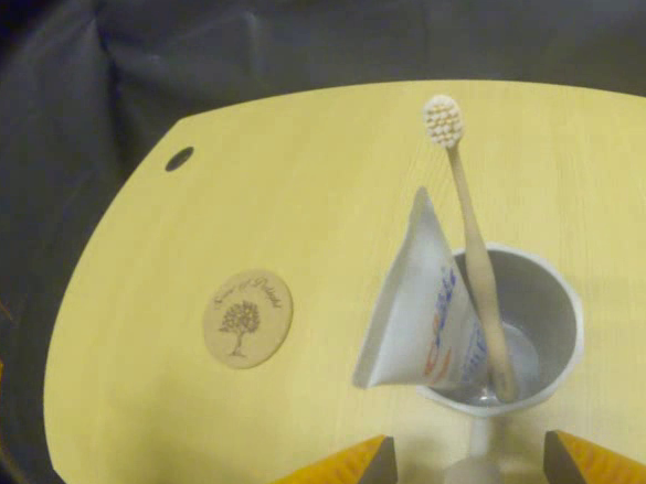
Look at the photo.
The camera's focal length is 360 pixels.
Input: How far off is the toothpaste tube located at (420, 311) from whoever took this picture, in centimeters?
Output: The camera is 7.1 cm from the toothpaste tube located at (420, 311).
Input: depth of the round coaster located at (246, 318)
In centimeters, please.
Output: It's roughly 30.1 cm from the lens.
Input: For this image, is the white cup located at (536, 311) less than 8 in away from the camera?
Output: yes
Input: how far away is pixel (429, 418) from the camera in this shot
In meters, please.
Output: That's 0.193 m.
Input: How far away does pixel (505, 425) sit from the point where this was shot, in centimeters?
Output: It's roughly 16.9 cm from the lens.
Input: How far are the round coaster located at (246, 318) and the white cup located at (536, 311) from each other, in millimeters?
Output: 232 mm or so.
